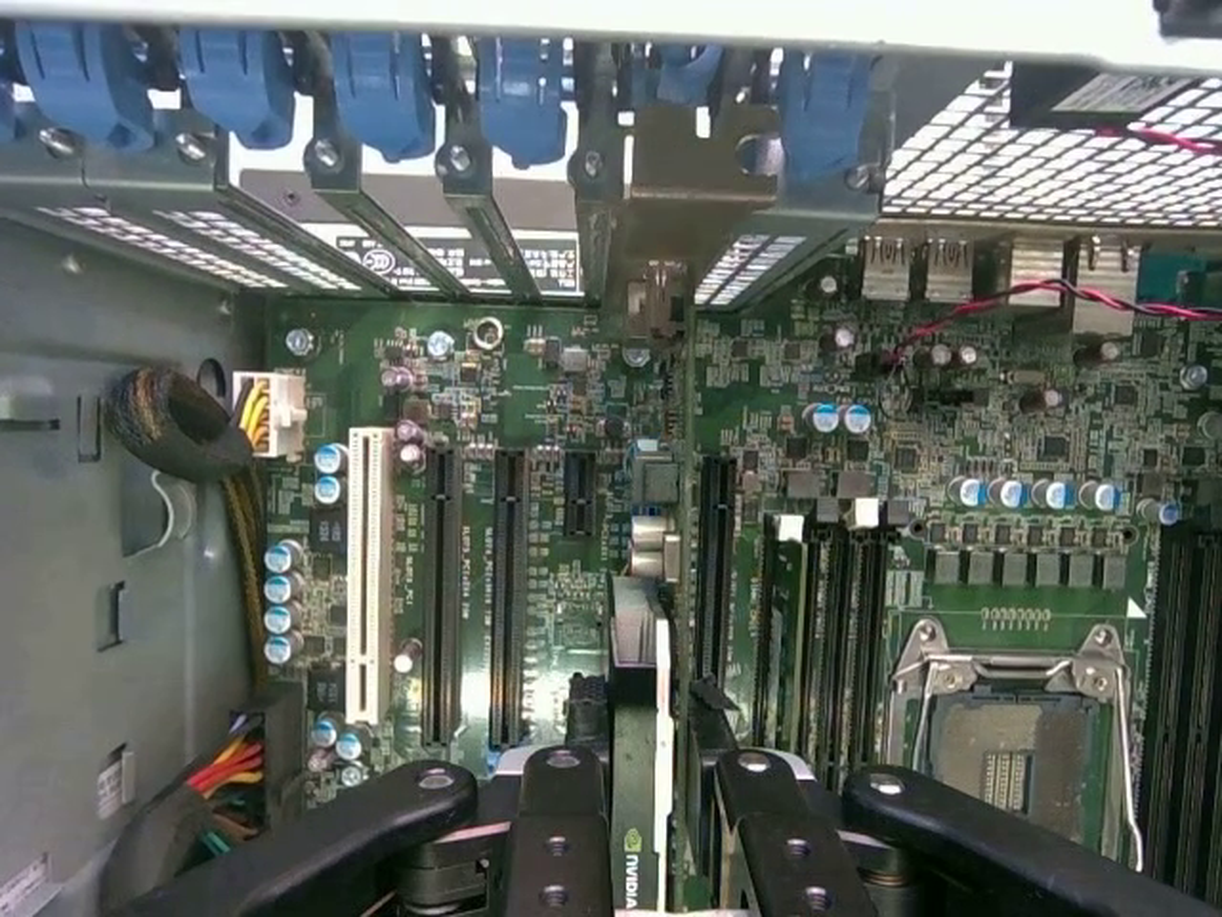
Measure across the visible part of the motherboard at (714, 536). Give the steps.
Actual span ~ 27.3 cm
Edge pixels: (270, 506), (1158, 567)
Span in the image = sqrt((1158 - 270)**2 + (567 - 506)**2) = 890 px
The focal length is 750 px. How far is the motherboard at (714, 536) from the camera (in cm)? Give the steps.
Distance = focal length * actual span / span in the image = 750 * 27.3 / 890 = 23.0 cm
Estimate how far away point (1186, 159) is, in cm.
14.0
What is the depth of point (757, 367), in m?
0.226
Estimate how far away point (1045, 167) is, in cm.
14.7
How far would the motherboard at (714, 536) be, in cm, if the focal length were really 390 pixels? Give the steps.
Distance = focal length * actual span / span in the image = 390 * 27.3 / 890 = 12.0 cm
